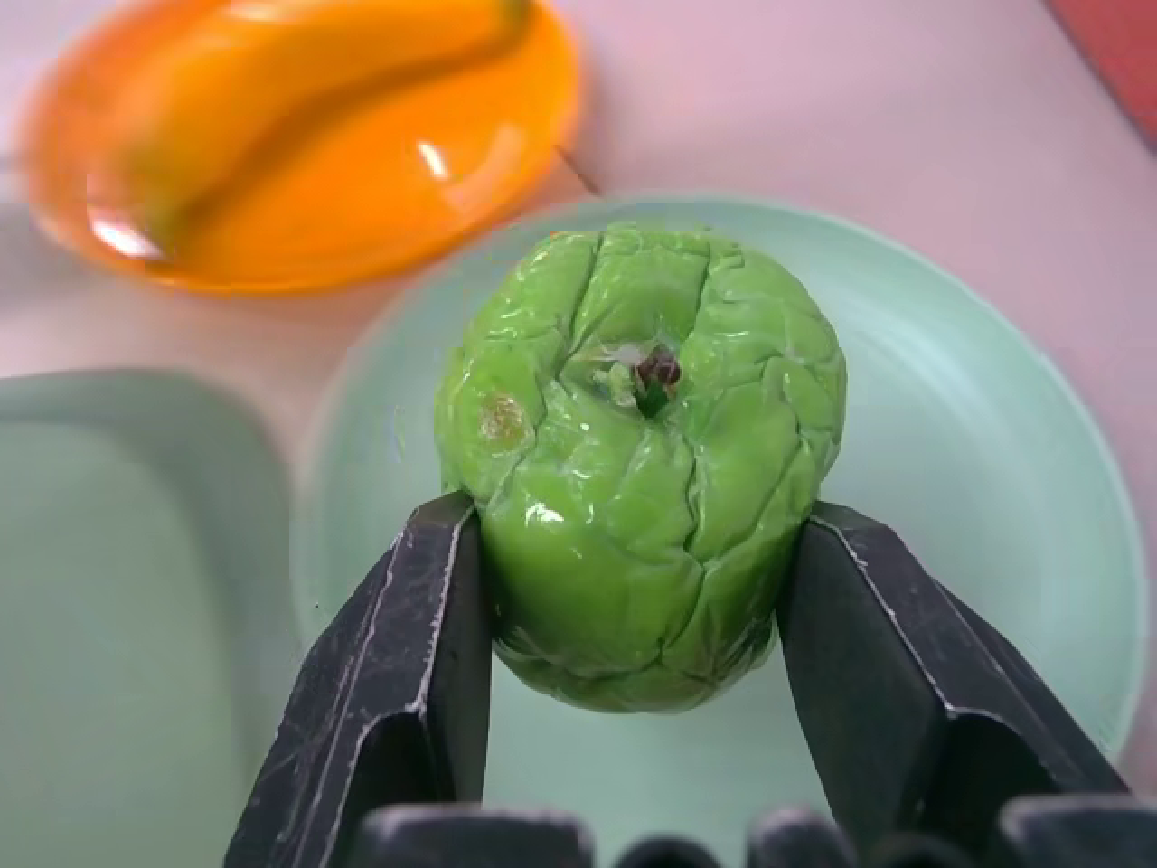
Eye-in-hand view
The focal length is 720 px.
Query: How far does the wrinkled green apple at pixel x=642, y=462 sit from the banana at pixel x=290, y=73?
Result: about 245 millimeters
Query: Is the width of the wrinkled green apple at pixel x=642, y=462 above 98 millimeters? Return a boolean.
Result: false
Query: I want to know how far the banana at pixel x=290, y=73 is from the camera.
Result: about 254 millimeters
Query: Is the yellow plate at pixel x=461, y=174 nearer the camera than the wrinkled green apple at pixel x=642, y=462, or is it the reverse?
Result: the wrinkled green apple
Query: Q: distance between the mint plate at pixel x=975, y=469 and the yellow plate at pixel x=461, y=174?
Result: about 186 millimeters
